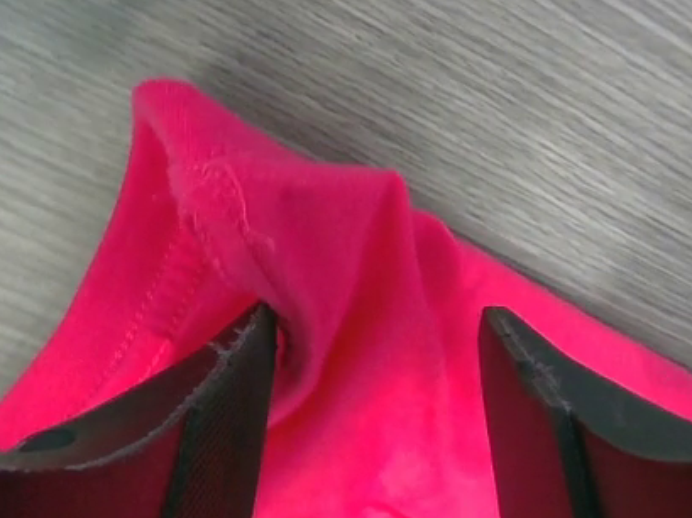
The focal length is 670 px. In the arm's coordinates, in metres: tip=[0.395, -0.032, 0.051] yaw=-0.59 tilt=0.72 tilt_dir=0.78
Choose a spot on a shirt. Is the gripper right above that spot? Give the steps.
Shirt: at (347, 254)
Going straight down, the gripper lands at: (368, 295)
Gap right in the picture ≈ -0.006 m
Gap up in the picture ≈ 0.012 m
Picture right, in the arm's axes = (cos(yaw), sin(yaw)) = (cos(-0.59), sin(-0.59)) = (0.831, -0.556)
Picture up, in the arm's axes = (-sin(yaw), cos(yaw)) = (0.556, 0.831)
Move = gap right · picture right + gap up · picture up = -0.006 · (0.831, -0.556) + 0.012 · (0.556, 0.831) = (0.002, 0.013) m
Goal = tip + move = (0.395, -0.032) + (0.002, 0.013) = (0.397, -0.019) m
Length of the move = √(0.002² + 0.013²) = 0.013 m
Lined up (within 0.02 m)? 0.013 < 0.02, so yes
